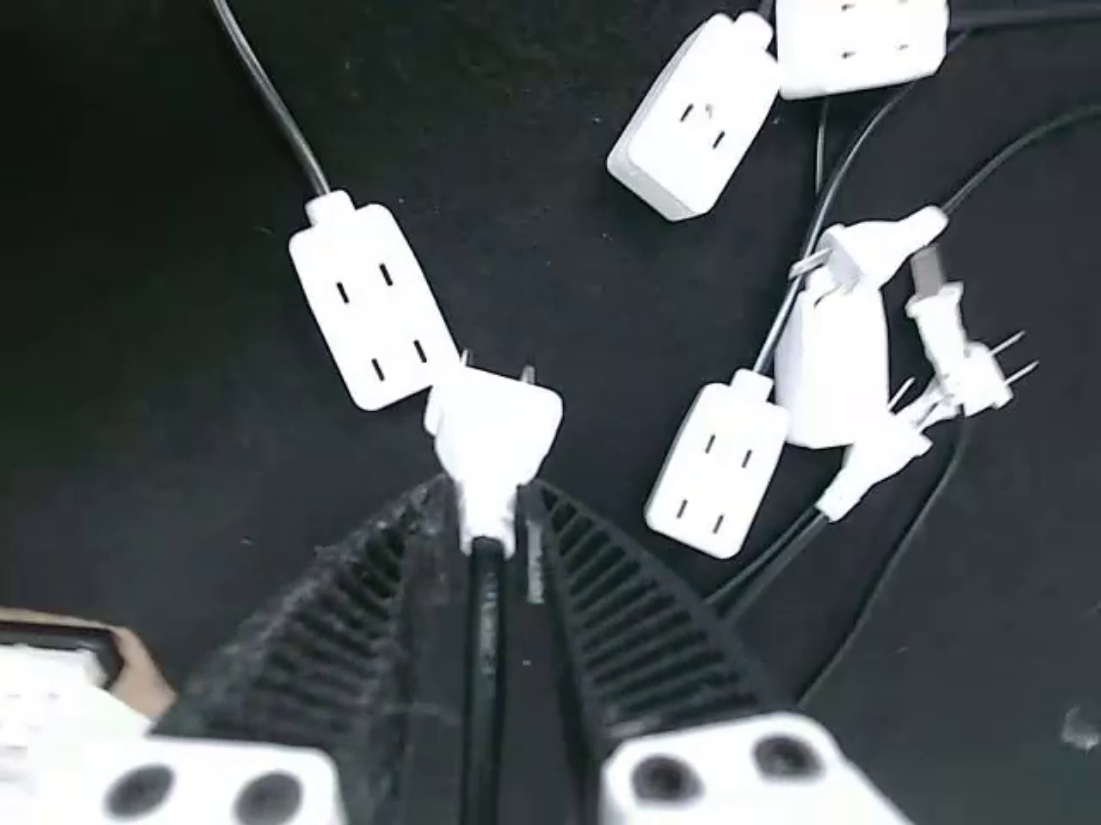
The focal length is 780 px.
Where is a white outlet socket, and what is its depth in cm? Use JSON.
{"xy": [372, 320], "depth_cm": 20.2}
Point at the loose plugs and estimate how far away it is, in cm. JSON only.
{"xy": [879, 454], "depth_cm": 26.0}
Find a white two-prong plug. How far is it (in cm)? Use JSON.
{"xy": [492, 427], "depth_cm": 13.8}
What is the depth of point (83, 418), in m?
0.206
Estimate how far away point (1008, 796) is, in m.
0.332
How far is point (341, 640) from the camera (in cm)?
9.3
